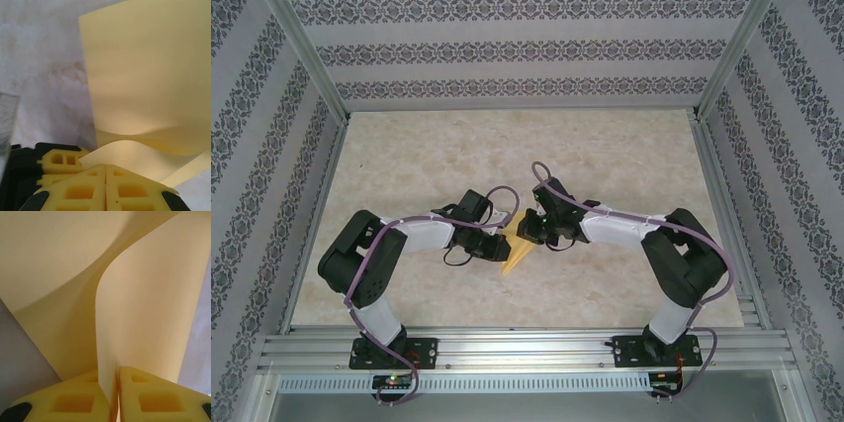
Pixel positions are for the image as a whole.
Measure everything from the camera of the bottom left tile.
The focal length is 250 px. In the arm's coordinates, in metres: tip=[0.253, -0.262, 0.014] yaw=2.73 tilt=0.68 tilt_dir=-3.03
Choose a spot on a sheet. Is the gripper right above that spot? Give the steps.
Sheet: at (75, 216)
Spot straight below the gripper: (115, 376)
Gap right in the picture ≈ -0.016 m
Gap up in the picture ≈ 0.059 m
Picture right, in the arm's axes = (cos(yaw), sin(yaw)) = (cos(2.73), sin(2.73)) = (-0.916, 0.400)
Picture up, in the arm's axes = (-sin(yaw), cos(yaw)) = (-0.400, -0.916)
Move = gap right · picture right + gap up · picture up = -0.016 · (-0.916, 0.400) + 0.059 · (-0.400, -0.916) = (-0.009, -0.060) m
Goal = tip + move = (0.253, -0.262) + (-0.009, -0.060) = (0.244, -0.322) m
Length of the move = √((-0.009)² + (-0.060)²) = 0.061 m
Lined up (within 0.02 m)? 0.061 ≥ 0.02, so no
